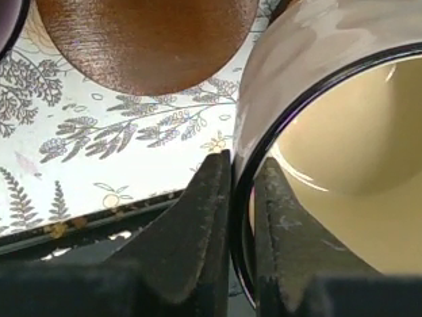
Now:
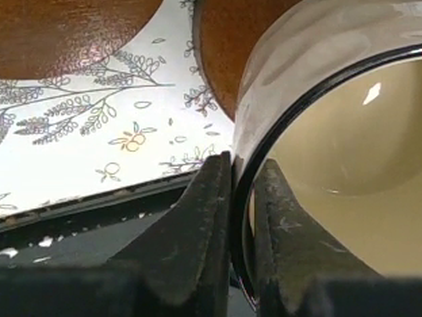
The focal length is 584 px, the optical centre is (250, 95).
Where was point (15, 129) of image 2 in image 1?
[136, 135]
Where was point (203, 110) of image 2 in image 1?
hidden
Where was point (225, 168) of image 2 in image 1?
on the gripper
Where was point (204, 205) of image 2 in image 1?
on the gripper
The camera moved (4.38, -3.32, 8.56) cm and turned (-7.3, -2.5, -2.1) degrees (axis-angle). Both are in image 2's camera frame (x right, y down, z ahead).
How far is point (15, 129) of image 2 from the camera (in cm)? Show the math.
Same point in image 1: (136, 135)
Lens distortion: small
With the camera's turn undone = (136, 135) rotated by (7.3, 2.5, 2.1) degrees = (162, 57)
Shift in x = 162 - 15 = 147 px
Pixels from centre = 162 - 250 = -88 px
Depth = (focal length * move right - pixels from centre * move ahead) / shift = (584 * 4.38 - (-88) * 8.56) / 147 = (2557.92 - (-753.28)) / 147 = 3311.2 / 147 = 22.5 cm
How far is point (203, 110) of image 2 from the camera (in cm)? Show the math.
Same point in image 1: hidden, so can't triangulate
Depth by eye: about 24.6 cm
